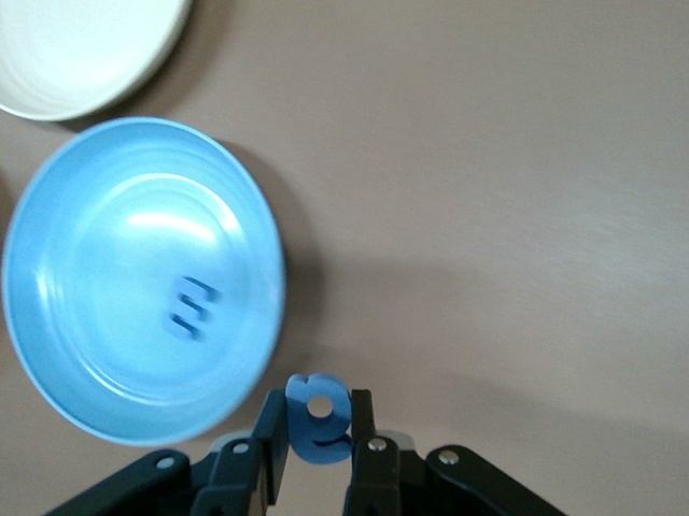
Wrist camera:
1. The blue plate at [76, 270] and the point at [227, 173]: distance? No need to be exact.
13 cm
